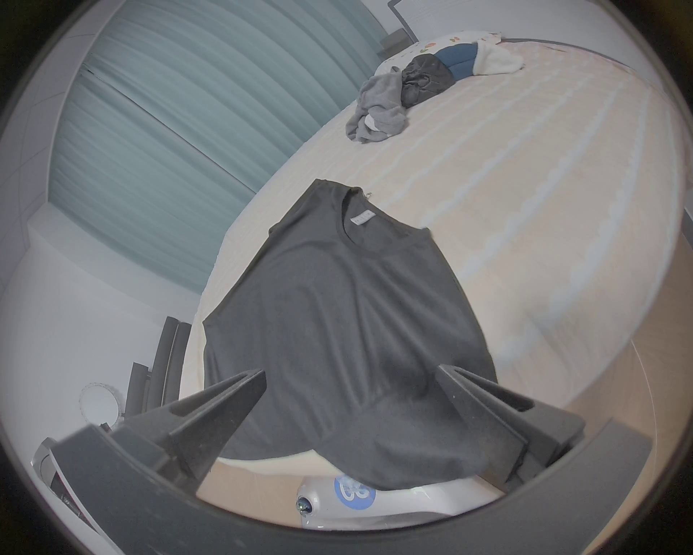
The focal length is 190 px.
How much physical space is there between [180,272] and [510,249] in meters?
2.73

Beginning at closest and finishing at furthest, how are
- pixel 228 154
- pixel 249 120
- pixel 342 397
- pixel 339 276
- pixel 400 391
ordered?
pixel 400 391
pixel 342 397
pixel 339 276
pixel 249 120
pixel 228 154

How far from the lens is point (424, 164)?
0.24m

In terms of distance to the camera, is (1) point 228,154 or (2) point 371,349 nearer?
(2) point 371,349

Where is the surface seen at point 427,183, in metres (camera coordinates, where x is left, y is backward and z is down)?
(-0.109, -0.222, -0.125)

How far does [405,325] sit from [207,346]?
57.4 cm

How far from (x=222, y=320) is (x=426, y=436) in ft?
1.76

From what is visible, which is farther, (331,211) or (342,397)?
(331,211)

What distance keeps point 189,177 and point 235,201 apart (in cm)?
47.0

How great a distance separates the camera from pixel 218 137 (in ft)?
3.45

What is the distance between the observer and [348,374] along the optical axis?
0.558 ft

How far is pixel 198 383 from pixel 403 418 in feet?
1.99

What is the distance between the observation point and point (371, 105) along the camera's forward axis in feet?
1.12

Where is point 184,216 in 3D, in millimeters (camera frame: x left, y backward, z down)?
(1540, -1398, -584)

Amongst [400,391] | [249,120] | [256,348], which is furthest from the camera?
[249,120]

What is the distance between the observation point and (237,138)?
3.635ft

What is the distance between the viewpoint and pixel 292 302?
28.2cm

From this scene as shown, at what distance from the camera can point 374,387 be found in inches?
5.82

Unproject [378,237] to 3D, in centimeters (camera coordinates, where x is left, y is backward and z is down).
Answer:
(-4.0, -22.7, -5.0)

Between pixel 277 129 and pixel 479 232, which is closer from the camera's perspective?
pixel 479 232

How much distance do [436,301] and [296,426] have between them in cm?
20.2

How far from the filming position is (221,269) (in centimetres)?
79.0

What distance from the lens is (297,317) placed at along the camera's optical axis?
258mm
